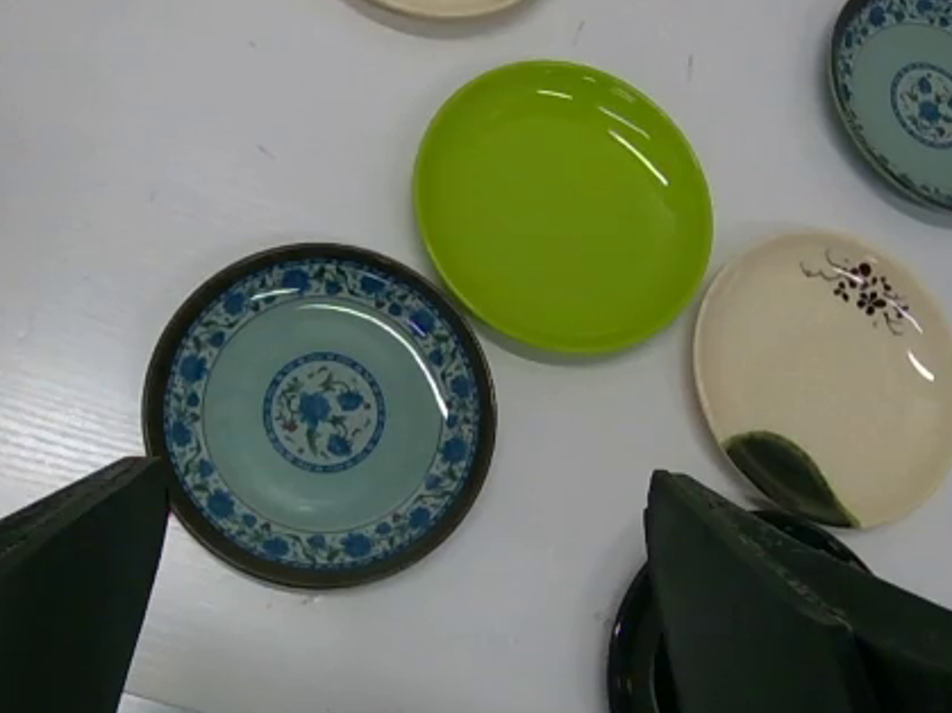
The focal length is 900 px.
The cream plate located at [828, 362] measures 155 mm across.
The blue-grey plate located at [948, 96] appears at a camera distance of 510 mm.
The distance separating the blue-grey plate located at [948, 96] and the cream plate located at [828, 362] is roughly 190 mm.
